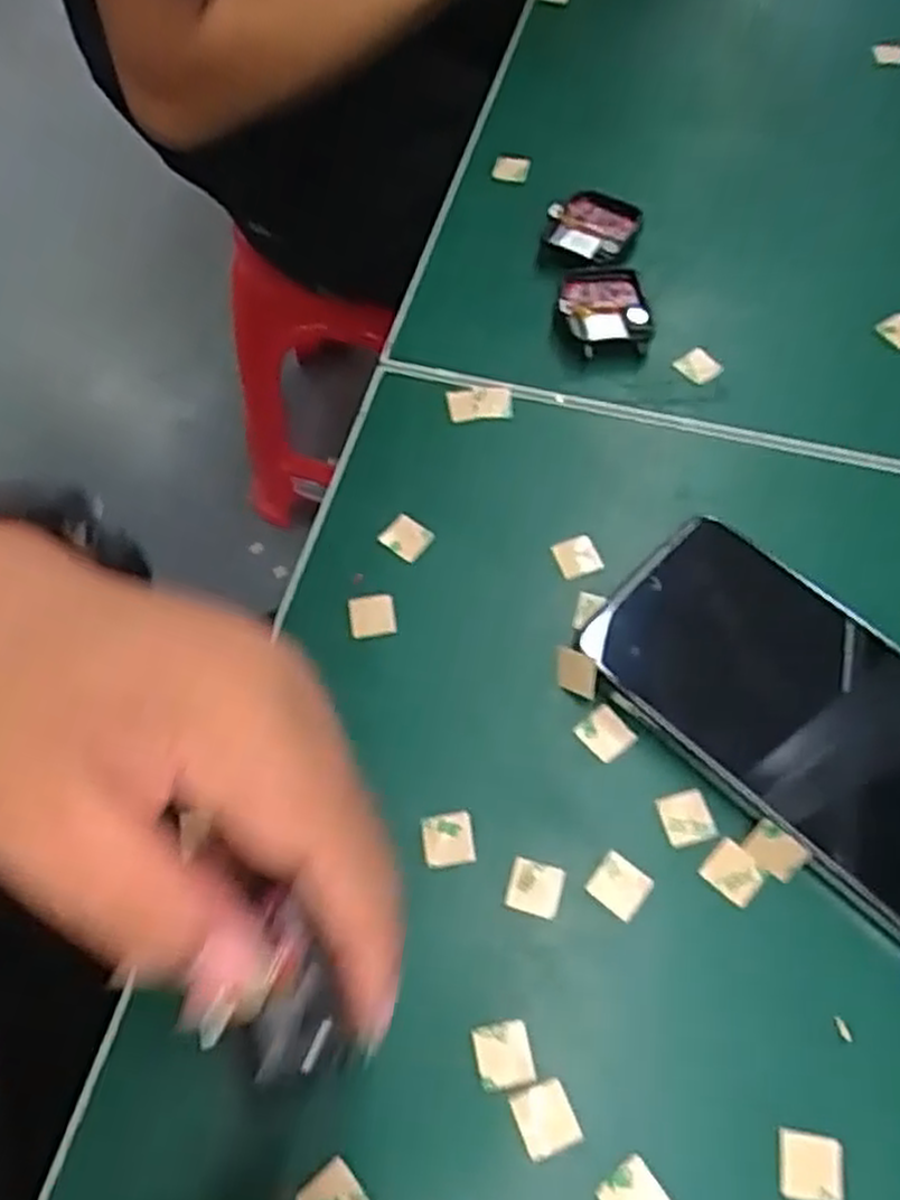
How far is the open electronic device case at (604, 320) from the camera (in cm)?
37.4
